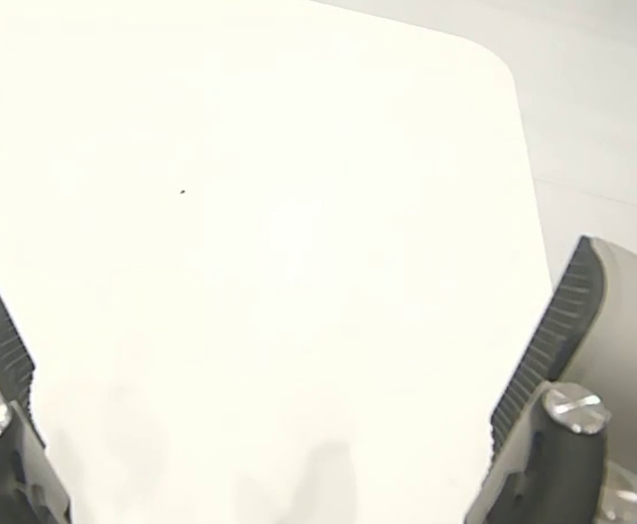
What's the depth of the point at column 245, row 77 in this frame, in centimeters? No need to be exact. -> 39 centimeters, roughly.
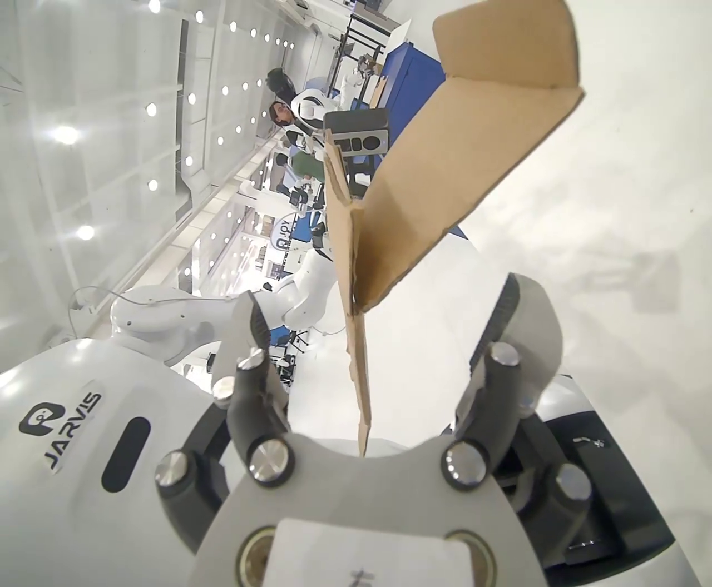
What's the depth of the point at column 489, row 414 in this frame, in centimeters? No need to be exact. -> 6 centimeters, roughly.
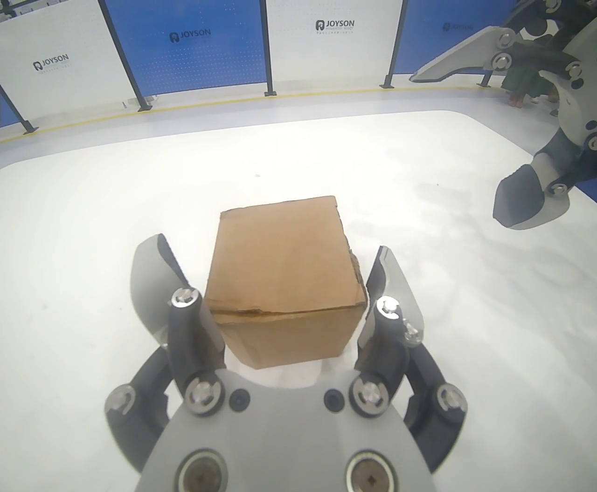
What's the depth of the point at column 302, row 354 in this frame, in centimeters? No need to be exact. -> 15 centimeters, roughly.
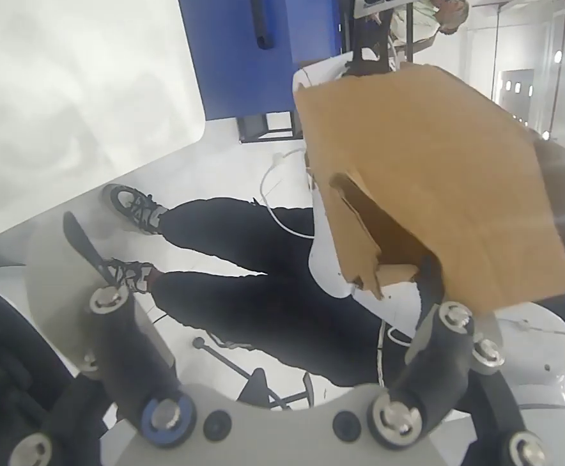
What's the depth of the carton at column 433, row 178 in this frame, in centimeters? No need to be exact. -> 11 centimeters, roughly.
